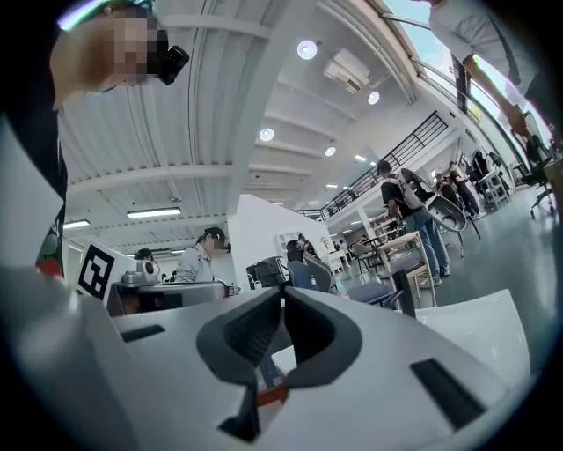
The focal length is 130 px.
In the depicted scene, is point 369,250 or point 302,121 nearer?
point 369,250

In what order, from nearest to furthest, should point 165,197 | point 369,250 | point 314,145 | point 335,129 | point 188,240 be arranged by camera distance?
1. point 165,197
2. point 369,250
3. point 188,240
4. point 335,129
5. point 314,145

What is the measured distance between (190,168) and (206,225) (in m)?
2.41

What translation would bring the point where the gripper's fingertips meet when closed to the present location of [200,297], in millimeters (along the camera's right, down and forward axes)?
(-88, 34, 26)

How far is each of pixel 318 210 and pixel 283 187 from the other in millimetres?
2633

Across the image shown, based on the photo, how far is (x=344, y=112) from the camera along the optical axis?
4351mm

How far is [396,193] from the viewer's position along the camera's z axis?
3.850 feet

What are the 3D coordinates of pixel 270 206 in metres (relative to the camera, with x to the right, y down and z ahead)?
(-0.363, -0.628, 4.807)

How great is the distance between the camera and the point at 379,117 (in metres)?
3.90

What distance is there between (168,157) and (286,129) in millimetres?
4976

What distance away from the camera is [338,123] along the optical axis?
16.442 ft

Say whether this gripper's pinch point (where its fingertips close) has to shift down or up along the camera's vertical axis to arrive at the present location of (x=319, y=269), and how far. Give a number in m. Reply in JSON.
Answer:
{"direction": "down", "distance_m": 0.223}

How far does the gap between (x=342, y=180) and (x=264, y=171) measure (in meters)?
4.49

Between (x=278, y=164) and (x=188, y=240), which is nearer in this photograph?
(x=188, y=240)

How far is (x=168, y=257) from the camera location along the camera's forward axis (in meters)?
3.77

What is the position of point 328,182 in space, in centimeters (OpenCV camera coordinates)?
(280.7, -239.5, 734.5)

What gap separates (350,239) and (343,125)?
593.2 cm

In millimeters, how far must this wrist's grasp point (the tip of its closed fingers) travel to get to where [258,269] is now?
2966

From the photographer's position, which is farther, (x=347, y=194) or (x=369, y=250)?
(x=347, y=194)

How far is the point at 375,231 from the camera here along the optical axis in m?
5.29

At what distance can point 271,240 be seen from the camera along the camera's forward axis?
13.445 feet

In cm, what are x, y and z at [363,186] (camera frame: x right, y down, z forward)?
(402.6, -181.3, 570.9)

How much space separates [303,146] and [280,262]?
5.80 metres

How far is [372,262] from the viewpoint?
3050mm

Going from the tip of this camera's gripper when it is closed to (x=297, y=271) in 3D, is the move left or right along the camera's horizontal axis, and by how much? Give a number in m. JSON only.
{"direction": "right", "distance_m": 0.226}

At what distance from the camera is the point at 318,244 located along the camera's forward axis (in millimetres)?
4955

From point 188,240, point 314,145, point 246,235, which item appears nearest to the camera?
point 246,235
